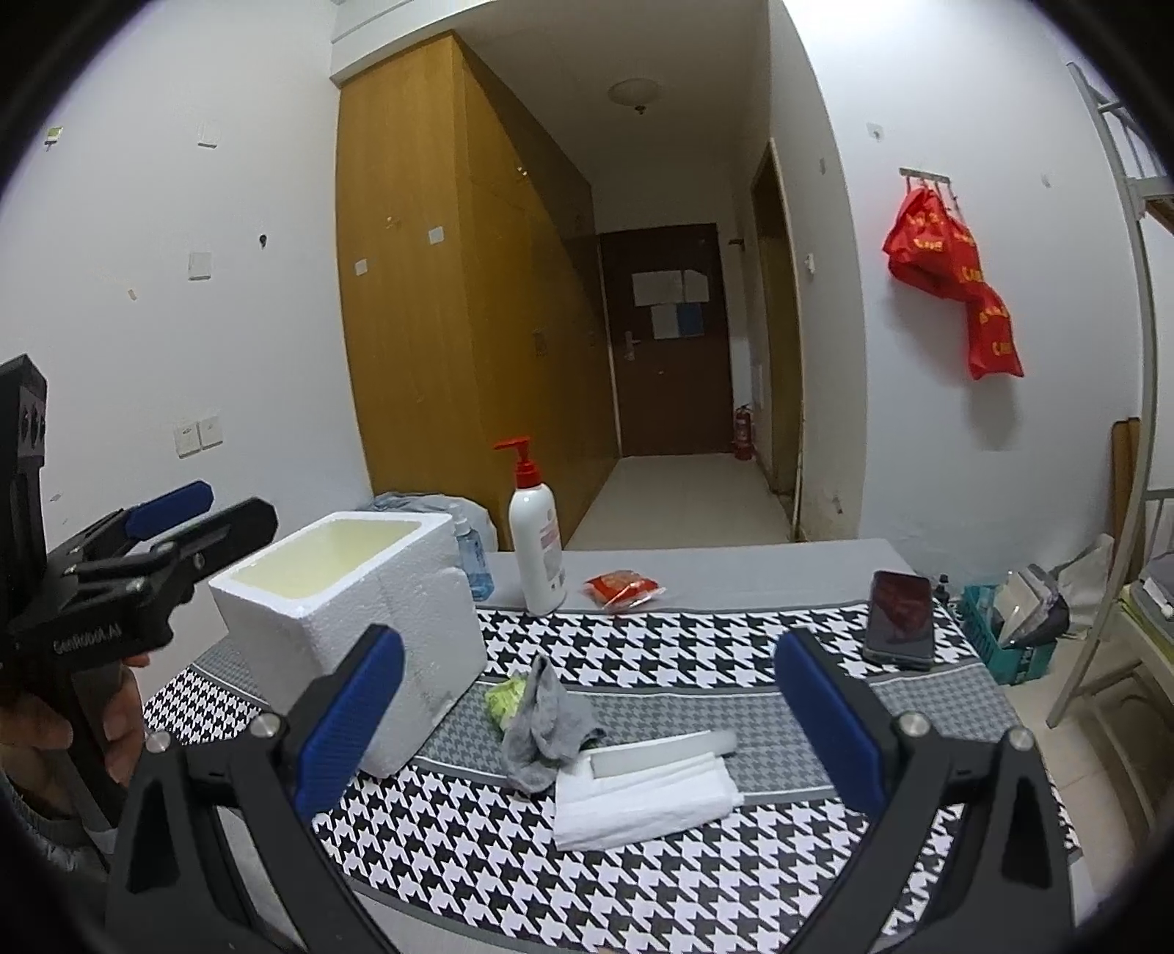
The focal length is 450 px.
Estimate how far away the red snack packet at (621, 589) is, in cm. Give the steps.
Real size ≈ 7.0 cm
Endpoints: (594, 599), (651, 579)
Apparent size = √((651 − 594)² + (599 − 579)²) = 60 px
Distance = focal length × real size ÷ apparent size = 450 × 7.0 ÷ 60 = 52.5 cm
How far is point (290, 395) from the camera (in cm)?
129.7
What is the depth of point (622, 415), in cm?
398.9
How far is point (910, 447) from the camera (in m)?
1.130
